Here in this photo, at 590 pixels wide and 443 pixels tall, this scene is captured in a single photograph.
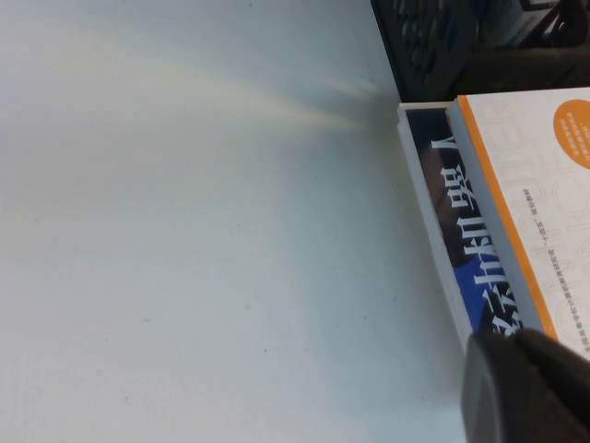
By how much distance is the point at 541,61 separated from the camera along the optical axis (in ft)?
1.190

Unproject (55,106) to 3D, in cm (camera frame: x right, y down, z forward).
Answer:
(-16.1, -8.4, 38.3)

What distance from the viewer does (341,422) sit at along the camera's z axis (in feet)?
1.096

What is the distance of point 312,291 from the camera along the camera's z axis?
1.198 ft

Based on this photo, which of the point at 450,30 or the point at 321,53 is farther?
the point at 321,53

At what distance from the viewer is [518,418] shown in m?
0.078

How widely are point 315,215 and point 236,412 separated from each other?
0.463 ft

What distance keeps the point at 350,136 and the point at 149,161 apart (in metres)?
0.150

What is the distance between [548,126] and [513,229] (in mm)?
82

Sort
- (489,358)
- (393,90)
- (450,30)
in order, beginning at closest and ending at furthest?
1. (489,358)
2. (450,30)
3. (393,90)

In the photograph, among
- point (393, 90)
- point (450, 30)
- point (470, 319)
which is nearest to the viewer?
point (470, 319)

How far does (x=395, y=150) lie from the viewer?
1.396 feet

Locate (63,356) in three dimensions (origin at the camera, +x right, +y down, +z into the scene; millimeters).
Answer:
(-130, 72, 319)

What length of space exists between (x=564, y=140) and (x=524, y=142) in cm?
2.9

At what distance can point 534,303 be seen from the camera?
299 mm

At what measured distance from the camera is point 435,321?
37.3 cm

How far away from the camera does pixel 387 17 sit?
45.6 cm

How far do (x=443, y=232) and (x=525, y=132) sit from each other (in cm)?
8.5

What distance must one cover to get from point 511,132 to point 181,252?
0.719 ft

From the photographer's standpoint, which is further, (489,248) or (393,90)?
(393,90)

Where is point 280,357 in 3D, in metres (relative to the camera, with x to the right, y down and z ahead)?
(-0.007, 0.079, 0.343)

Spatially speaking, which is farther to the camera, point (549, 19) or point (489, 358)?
point (549, 19)

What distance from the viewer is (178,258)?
1.168ft
